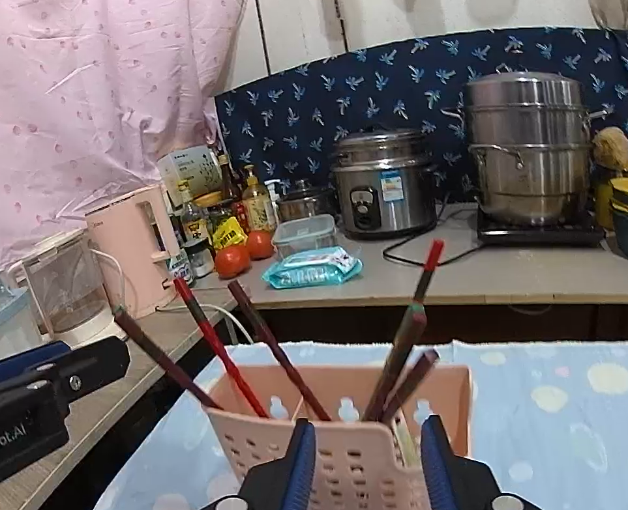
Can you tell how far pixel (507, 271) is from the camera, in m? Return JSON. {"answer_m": 0.675}
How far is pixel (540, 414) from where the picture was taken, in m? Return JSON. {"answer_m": 0.358}
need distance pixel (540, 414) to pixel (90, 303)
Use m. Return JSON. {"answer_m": 0.741}
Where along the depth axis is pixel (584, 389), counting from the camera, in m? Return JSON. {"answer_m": 0.374}
